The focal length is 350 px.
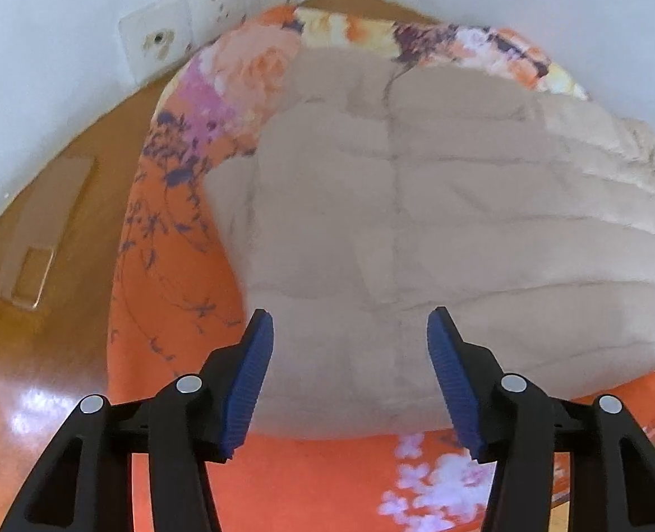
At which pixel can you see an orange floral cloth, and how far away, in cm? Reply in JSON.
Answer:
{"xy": [297, 482], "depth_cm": 18.7}

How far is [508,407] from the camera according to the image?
2.63 inches

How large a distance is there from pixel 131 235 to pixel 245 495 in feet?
0.680

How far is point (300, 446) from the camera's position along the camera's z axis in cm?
19.8

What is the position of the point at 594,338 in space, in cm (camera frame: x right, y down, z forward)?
(17.9, 5.5, 18.2)

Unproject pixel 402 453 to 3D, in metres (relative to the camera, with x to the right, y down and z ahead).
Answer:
(0.046, 0.122, 0.198)

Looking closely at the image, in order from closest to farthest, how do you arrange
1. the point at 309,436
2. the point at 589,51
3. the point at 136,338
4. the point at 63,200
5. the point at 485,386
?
1. the point at 485,386
2. the point at 309,436
3. the point at 136,338
4. the point at 63,200
5. the point at 589,51

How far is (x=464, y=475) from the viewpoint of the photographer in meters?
0.192

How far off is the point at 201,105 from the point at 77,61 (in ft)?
0.504

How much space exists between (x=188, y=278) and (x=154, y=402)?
0.593 ft

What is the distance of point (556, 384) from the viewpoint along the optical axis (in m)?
0.174

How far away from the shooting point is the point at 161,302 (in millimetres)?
229

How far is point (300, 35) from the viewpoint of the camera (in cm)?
34.2

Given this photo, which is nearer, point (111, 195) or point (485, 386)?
point (485, 386)

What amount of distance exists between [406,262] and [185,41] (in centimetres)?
37.6

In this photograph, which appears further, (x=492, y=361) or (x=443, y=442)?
(x=443, y=442)

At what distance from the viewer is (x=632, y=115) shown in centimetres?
36.5

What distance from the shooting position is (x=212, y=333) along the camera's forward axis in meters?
0.224
